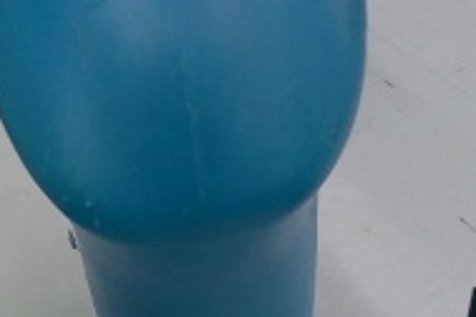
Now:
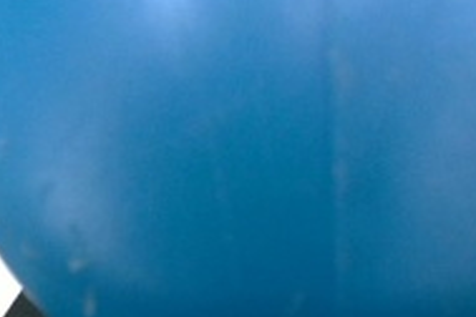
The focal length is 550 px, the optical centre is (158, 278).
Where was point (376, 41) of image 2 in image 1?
out of view
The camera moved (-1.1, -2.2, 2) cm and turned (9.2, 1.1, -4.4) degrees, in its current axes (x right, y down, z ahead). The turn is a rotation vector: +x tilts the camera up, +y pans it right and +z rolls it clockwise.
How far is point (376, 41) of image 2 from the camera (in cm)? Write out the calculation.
In image 1: out of view, so can't triangulate
Depth ≈ 3.9 cm
